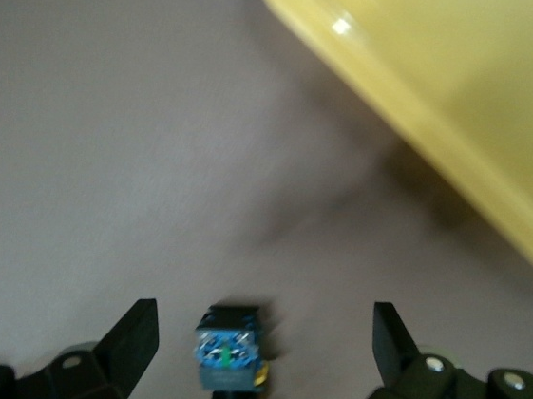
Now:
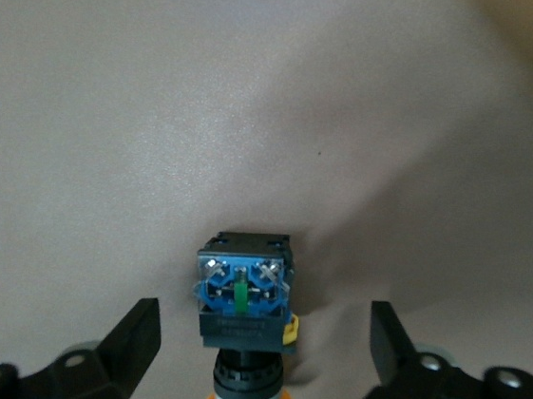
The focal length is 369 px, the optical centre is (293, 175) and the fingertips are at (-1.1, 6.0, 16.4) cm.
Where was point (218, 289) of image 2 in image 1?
[209, 352]
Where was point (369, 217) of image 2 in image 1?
[313, 290]
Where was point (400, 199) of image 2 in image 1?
[333, 274]
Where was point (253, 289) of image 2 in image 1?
[233, 351]
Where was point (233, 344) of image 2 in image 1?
[222, 387]
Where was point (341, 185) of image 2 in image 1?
[292, 270]
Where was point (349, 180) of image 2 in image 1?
[297, 266]
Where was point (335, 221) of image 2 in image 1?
[290, 295]
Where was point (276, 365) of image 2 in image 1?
[252, 398]
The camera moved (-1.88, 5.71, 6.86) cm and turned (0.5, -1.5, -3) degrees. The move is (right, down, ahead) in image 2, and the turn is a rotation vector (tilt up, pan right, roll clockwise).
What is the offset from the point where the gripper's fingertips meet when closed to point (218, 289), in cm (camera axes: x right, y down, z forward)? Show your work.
Same point in image 1: (209, 352)
Lens distortion: small
Without the rotation = (209, 352) rotated by (-0.5, 1.5, 3) degrees = (210, 351)
Parallax in y = 351 - 289 = 62 px
Pixels from centre = 351 - 175 = 176 px
Depth = (focal length * move down - pixels from centre * move ahead) / parallax = (369 * 5.71 - 176 * 6.86) / 62 = (2106.99 - 1207.36) / 62 = 899.63 / 62 = 14.5 cm
Right of the camera = (x - centre x) * depth / focal length = (218 - 293) * 14.5 / 369 = -2.9 cm
Down from the camera = (y - centre y) * depth / focal length = (289 - 175) * 14.5 / 369 = 4.5 cm
From the fingertips = (right, down, depth) - fingertips = (-2.9, 4.5, 14.5) - (-1.1, 6.0, 16.4) = (-1.8, -1.5, -1.9) cm
If I closed now, would that point be between the fingertips? maybe
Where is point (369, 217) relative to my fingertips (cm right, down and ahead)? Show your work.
Same point in image 1: (313, 290)
Lens distortion: small
Without the rotation = (313, 290) rotated by (-0.5, 1.5, 3) degrees = (317, 295)
Parallax in y = 295 - 217 = 78 px
Pixels from centre = 295 - 175 = 120 px
Depth = (focal length * move down - pixels from centre * move ahead) / parallax = (369 * 5.71 - 120 * 6.86) / 78 = (2106.99 - 823.2) / 78 = 1283.79 / 78 = 16.5 cm
Right of the camera = (x - centre x) * depth / focal length = (369 - 293) * 16.5 / 369 = 3.4 cm
Down from the camera = (y - centre y) * depth / focal length = (217 - 175) * 16.5 / 369 = 1.9 cm
From the fingertips = (right, down, depth) - fingertips = (3.4, 1.9, 16.5) - (-1.1, 6.0, 16.4) = (4.5, -4.1, 0.1) cm
If I closed now, would that point be between the fingertips? no
